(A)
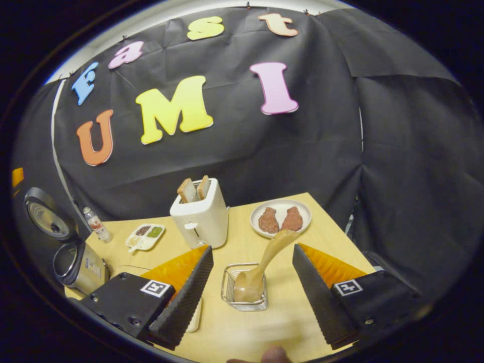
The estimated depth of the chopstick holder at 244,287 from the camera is 9in.
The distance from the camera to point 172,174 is 27in.
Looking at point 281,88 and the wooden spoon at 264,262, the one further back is point 281,88.
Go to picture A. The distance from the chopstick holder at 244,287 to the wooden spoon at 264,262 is 3in.
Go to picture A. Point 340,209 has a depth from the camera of 32in.
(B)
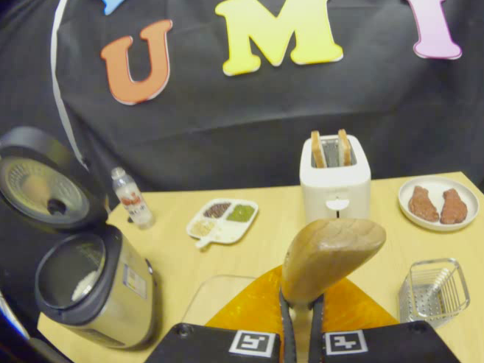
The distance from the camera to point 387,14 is 17in.
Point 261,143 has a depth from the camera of 28in.
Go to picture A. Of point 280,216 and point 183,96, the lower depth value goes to point 280,216.
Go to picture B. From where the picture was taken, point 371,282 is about 13in away.
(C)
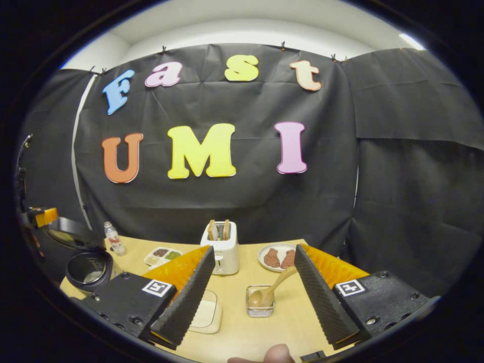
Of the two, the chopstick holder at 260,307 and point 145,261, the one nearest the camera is the chopstick holder at 260,307.
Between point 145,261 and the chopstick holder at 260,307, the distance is 21in.
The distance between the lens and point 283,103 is 33in.
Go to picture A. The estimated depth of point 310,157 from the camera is 28in.
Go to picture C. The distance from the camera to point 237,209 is 33in.
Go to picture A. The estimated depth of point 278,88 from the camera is 24in.
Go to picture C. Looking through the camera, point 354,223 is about 33in away.
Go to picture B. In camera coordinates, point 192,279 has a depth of 17in.
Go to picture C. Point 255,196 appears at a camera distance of 33in.
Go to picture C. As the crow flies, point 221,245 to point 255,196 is 15in.
